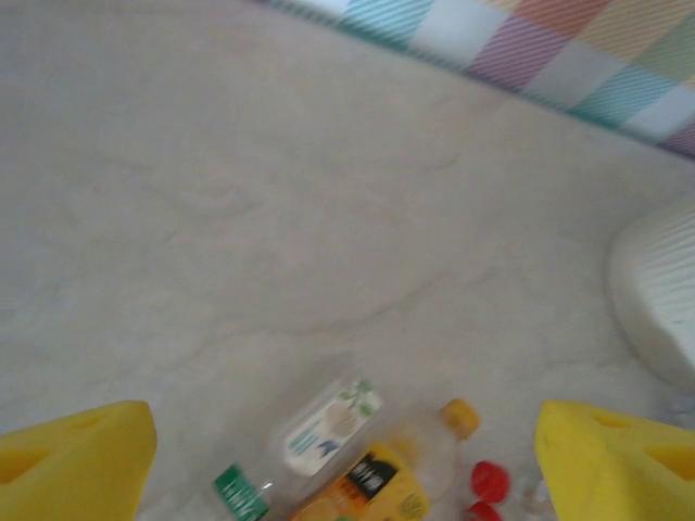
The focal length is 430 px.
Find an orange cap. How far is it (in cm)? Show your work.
Position in the image: (459, 417)
Opposite edges: (447, 404), (474, 430)
Size in pixels = sqrt((474 - 447)^2 + (430 - 404)^2) = 37 px
Real size: about 2.9 cm
Depth = focal length * real size / size in pixels = 430 * 2.9 / 37 = 33.7 cm
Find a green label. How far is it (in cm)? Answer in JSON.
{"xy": [237, 493], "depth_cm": 27.4}
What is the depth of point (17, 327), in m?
0.302
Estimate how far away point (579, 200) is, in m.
0.536
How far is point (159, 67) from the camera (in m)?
0.402
